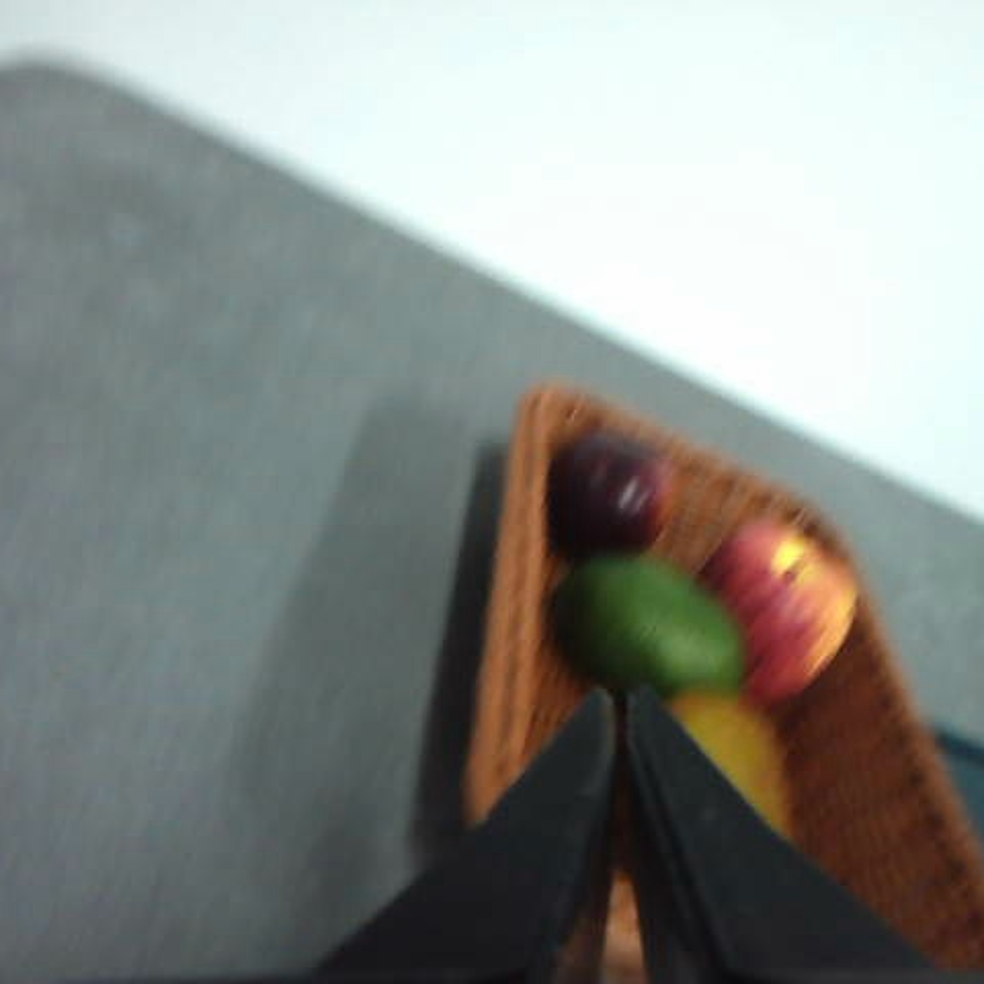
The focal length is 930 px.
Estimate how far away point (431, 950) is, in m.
0.070
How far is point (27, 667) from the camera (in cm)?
27.5
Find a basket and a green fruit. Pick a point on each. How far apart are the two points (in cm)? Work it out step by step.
Basket: at (884, 780), depth ~ 37.6 cm
Green fruit: at (644, 622), depth ~ 35.6 cm
Offset in the image plane ~ 11.7 cm
Depth offset = 37.6 - 35.6 = 2.0 cm
Distance = sqrt(offset in the image plane**2 + depth offset**2) = sqrt(11.7**2 + 2.0**2) = 11.9 cm
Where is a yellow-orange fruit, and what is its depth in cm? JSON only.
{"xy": [741, 749], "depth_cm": 32.0}
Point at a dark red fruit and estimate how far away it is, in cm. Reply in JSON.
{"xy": [607, 493], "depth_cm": 42.1}
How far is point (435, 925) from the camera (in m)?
0.072
